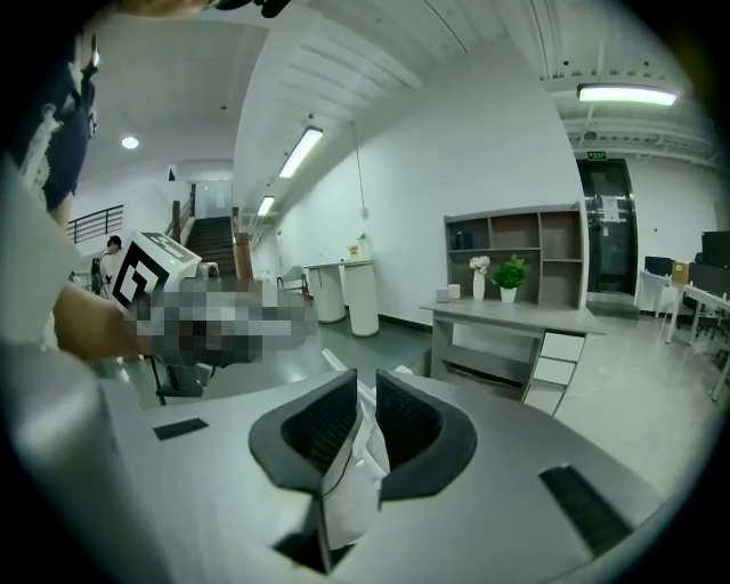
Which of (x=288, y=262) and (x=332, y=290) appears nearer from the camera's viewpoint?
(x=332, y=290)

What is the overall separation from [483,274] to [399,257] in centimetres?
82.0

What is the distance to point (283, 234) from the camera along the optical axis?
4191 millimetres

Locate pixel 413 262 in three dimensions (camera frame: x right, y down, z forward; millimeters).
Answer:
(438, -246, 1553)

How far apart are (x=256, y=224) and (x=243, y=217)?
0.625 m

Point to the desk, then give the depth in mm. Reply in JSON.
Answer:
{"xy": [514, 315], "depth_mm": 717}

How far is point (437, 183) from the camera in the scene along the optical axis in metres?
1.202

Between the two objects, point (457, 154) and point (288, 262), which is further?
point (288, 262)

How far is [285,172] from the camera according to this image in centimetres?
218.7

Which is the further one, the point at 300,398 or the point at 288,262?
the point at 288,262

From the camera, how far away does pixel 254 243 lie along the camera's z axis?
5.400 meters

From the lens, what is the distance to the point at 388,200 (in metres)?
1.606

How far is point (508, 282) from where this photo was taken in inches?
32.17

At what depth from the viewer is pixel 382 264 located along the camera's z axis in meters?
1.846

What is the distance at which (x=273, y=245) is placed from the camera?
16.392 ft

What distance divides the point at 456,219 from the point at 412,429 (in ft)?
4.319

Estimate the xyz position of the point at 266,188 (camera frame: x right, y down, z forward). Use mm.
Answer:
(-2123, -2145, 3060)

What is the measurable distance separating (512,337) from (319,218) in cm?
287.3
